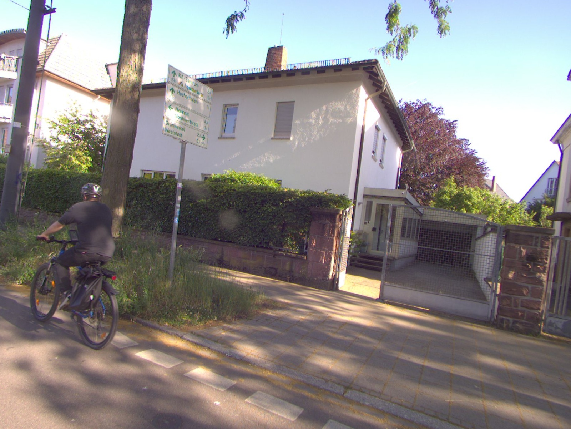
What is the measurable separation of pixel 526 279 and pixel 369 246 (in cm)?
840

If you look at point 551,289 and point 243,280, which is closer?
point 551,289

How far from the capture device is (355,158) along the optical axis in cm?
1338

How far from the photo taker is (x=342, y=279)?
28.1ft

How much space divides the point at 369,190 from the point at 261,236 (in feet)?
24.5

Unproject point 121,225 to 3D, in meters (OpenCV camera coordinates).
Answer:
(-1.85, 0.12, 3.90)

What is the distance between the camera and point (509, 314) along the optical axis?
640 centimetres

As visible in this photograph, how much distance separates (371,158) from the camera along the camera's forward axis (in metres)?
15.5

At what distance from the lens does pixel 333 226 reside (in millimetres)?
7919

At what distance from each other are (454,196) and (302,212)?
26.7 m

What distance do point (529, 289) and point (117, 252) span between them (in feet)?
21.9

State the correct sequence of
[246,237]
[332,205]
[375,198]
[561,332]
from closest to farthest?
1. [561,332]
2. [332,205]
3. [246,237]
4. [375,198]

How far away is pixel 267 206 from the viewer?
8.63 meters

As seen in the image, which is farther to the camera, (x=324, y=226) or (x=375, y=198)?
(x=375, y=198)

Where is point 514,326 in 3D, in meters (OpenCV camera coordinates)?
(4.01, 1.90, 6.33)

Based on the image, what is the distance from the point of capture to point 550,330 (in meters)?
6.31

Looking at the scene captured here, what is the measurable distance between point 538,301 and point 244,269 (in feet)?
19.7

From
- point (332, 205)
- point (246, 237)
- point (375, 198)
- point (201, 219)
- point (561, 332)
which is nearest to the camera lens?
point (561, 332)

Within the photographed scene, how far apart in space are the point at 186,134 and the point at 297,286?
13.5 ft

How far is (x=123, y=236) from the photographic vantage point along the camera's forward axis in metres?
3.89

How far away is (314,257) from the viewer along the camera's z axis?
26.5ft

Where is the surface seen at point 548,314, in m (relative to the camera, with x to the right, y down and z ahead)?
(4.60, 1.68, 6.34)

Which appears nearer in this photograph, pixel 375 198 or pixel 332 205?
pixel 332 205
